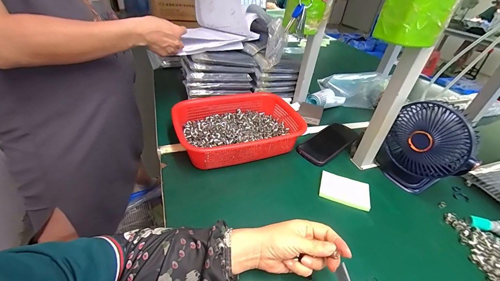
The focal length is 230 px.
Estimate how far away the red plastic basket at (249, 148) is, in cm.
55.0
